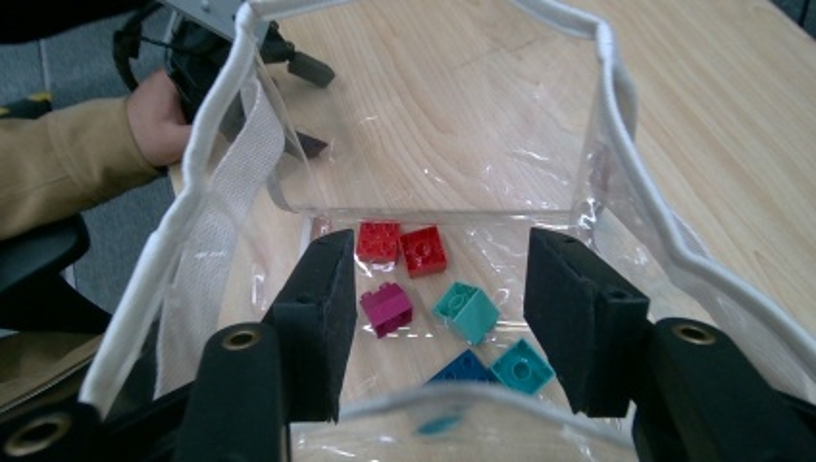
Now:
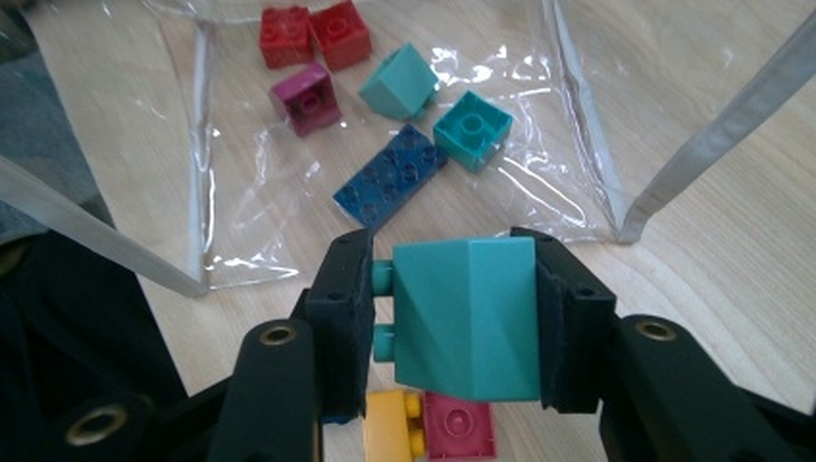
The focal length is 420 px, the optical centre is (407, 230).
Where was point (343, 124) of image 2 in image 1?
[415, 335]
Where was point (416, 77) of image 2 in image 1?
[481, 317]
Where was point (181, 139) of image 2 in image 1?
hidden
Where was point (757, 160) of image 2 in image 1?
hidden
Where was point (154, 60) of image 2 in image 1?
[268, 234]
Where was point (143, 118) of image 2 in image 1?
[254, 288]
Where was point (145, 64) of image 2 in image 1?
[260, 236]
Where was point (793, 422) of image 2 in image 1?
on the gripper
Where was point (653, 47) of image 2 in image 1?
[683, 308]
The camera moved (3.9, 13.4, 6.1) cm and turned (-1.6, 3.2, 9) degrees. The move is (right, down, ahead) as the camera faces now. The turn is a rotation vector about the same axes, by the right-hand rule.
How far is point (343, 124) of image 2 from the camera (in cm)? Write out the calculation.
Same point in image 1: (415, 335)
Lens distortion: small
Corrected for the turn = (415, 335) rotated by (1.6, -3.2, -9) degrees = (407, 322)
Disparity in y = 322 - 124 = 198 px
Pixels from centre = 322 - 230 = 92 px
Depth = (focal length · move down - pixels from centre · move ahead) / disparity = (420 · 13.4 - 92 · 6.1) / 198 = (5628 - 561.2) / 198 = 5066.8 / 198 = 25.6 cm
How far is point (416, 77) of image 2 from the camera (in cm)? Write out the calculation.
Same point in image 1: (481, 317)
Lens distortion: small
Corrected for the turn = (481, 317) rotated by (1.6, -3.2, -9) degrees = (468, 294)
Disparity in y = 294 - 77 = 217 px
Pixels from centre = 294 - 230 = 64 px
Depth = (focal length · move down - pixels from centre · move ahead) / disparity = (420 · 13.4 - 64 · 6.1) / 217 = (5628 - 390.4) / 217 = 5237.6 / 217 = 24.1 cm
